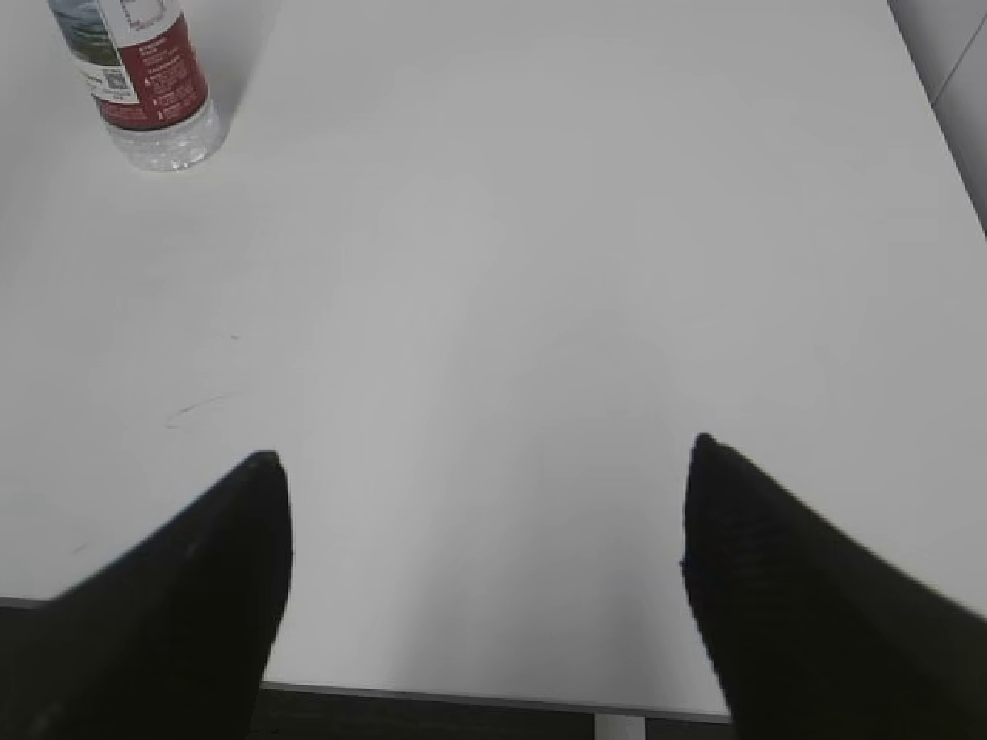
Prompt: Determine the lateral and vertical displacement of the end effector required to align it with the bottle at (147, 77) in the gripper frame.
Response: 7.0in left, then 1.3in up

